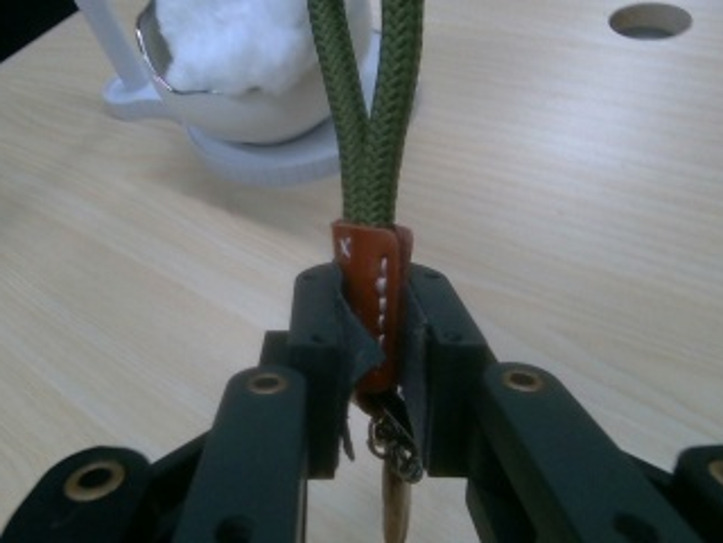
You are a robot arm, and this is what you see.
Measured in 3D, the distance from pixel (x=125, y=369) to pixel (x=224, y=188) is 0.130 m.
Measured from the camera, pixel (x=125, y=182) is 0.331 m away.
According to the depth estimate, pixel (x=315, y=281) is 0.085 m from the camera.
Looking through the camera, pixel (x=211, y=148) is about 0.319 m away.
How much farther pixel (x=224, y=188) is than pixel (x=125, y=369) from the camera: 0.072 m.
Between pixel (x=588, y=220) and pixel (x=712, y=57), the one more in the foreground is pixel (x=588, y=220).
